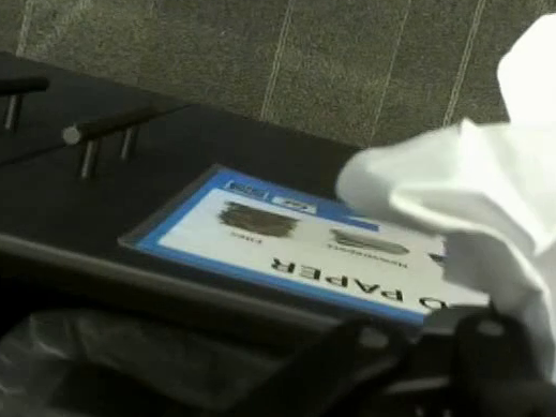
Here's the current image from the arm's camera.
Which is more close to camera, the surface at column 235, row 146 or the pale sign at pixel column 303, row 246? Answer: The pale sign at pixel column 303, row 246.
How far back from the lens is the surface at column 186, row 42? Answer: 99 cm.
Let me know the depth of the surface at column 437, row 183. Answer: 14 cm.
Which object lies further away from the lens, the surface at column 287, row 338 or the surface at column 320, row 196? Answer: The surface at column 320, row 196.
Depth to the surface at column 242, row 14, please. Answer: 97 cm.
